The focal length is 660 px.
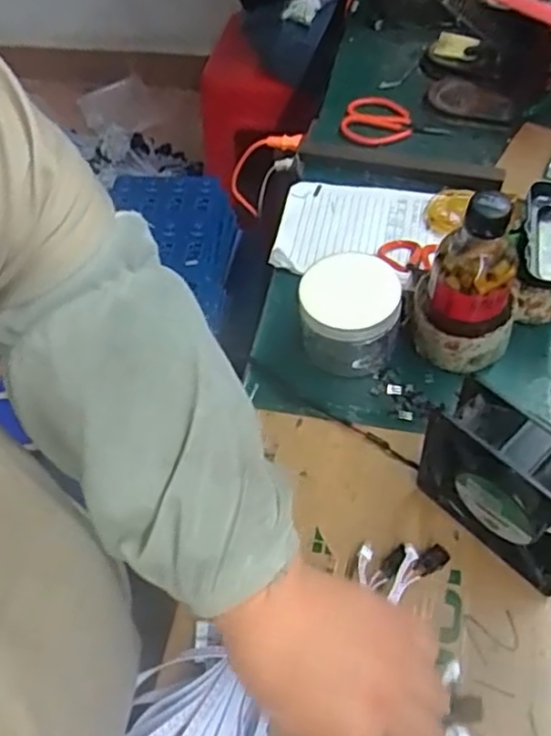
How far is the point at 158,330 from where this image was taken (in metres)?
0.32

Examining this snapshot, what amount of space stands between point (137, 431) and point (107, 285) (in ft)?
0.23

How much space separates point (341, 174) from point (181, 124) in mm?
1328

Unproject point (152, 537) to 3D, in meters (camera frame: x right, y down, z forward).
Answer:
(-0.059, 0.082, 0.323)

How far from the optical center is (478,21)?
2.433ft

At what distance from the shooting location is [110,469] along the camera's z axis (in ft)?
1.07

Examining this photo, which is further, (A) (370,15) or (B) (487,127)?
(A) (370,15)

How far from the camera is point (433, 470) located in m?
0.47

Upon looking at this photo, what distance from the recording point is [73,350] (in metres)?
0.31

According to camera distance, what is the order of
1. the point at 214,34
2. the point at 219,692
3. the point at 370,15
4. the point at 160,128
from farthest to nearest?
the point at 160,128 → the point at 214,34 → the point at 370,15 → the point at 219,692

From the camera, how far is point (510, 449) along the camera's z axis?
387 millimetres

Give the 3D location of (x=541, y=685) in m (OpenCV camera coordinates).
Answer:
(0.170, 0.203, 0.419)

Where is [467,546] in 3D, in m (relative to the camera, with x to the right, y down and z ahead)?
(0.139, 0.129, 0.476)

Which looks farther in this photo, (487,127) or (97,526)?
(487,127)

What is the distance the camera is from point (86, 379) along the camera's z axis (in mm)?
314

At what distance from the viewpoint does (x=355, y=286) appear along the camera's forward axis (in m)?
0.57

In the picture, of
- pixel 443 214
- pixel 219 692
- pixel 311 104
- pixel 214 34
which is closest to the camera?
pixel 219 692

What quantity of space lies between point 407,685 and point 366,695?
27 millimetres

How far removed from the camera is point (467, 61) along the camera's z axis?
76.7 cm

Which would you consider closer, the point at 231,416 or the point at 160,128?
the point at 231,416

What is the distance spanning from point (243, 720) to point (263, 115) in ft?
3.72

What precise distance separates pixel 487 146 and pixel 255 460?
0.52m

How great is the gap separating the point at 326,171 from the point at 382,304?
215mm
